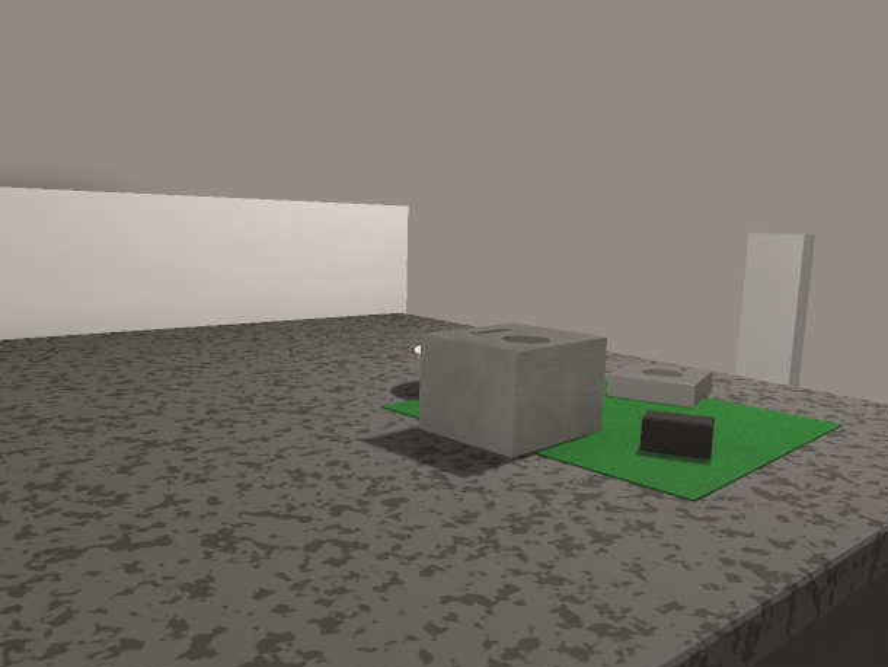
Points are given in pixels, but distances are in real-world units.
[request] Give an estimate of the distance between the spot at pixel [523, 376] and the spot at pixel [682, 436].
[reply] 4.9 in
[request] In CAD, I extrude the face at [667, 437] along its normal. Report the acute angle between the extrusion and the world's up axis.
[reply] 90°
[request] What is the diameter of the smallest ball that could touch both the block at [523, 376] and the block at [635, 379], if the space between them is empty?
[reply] 4.3 in
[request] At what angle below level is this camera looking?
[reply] 9°
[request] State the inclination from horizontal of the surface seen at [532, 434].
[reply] 90°
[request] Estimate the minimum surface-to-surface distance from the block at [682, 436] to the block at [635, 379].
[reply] 5.2 in
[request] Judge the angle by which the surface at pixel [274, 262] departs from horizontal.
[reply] 90°
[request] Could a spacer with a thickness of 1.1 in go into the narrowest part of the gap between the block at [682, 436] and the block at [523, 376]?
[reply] yes
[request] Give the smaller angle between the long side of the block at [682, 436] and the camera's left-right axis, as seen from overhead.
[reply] 22°
